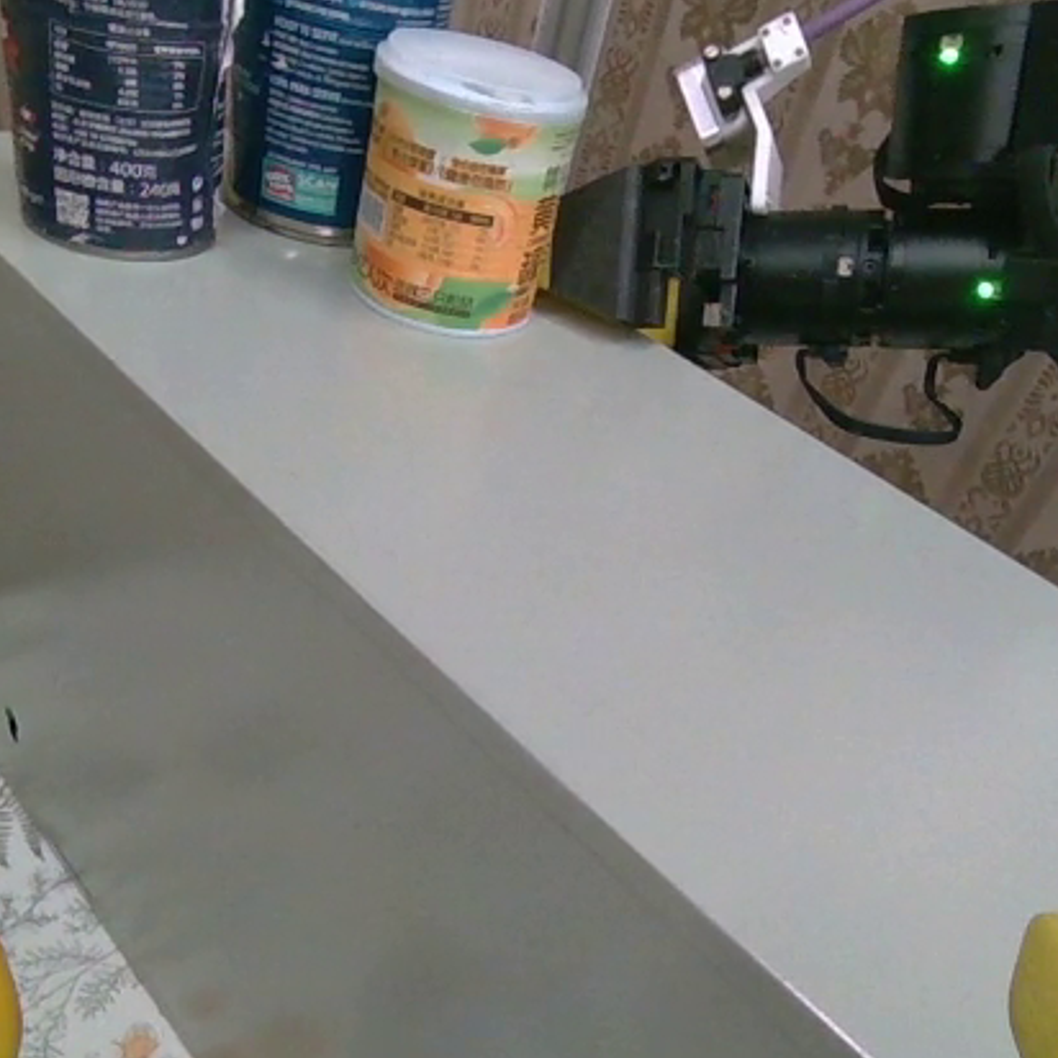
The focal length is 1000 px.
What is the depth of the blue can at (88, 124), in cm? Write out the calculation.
Actual size ~ 7.0 cm
Opposite edges: (14, 124), (222, 124)
Size in the image = 222 - 14 = 208 px
Depth = focal length * actual size / size in the image = 1000 * 7.0 / 208 = 33.7 cm
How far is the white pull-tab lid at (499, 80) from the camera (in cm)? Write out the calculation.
Actual size ~ 7.2 cm
Opposite edges: (379, 51), (584, 102)
Size in the image = sqrt((584 - 379)**2 + (102 - 51)**2) = 211 px
Depth = focal length * actual size / size in the image = 1000 * 7.2 / 211 = 34.1 cm
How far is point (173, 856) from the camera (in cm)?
41.5
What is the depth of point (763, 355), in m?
0.81
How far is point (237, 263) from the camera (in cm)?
38.5
